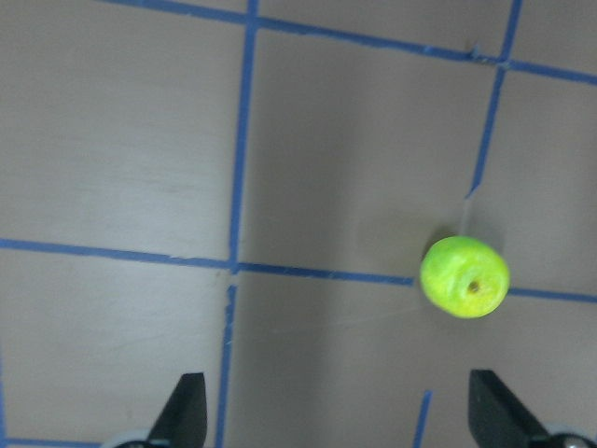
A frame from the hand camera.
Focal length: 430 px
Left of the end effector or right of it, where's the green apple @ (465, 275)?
right
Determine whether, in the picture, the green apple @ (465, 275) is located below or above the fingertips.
above
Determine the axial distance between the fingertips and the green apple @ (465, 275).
~28 cm
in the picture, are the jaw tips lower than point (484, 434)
no
